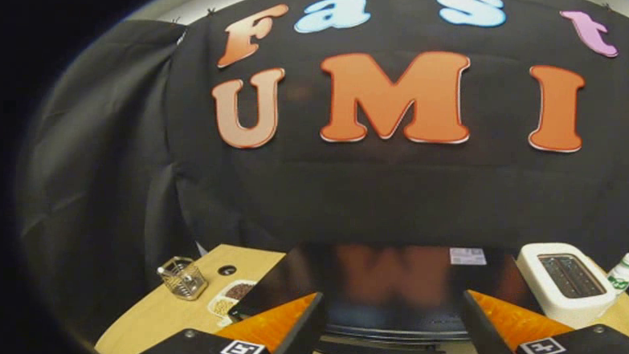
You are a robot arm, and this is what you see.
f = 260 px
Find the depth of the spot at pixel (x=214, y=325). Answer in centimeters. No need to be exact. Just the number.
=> 49
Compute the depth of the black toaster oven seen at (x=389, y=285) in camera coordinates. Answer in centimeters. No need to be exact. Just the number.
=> 28
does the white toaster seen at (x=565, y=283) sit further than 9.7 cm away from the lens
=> yes
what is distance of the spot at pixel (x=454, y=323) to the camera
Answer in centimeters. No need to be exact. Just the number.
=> 19
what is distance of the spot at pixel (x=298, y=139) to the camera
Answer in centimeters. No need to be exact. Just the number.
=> 72
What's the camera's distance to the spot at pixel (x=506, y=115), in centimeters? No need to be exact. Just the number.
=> 48
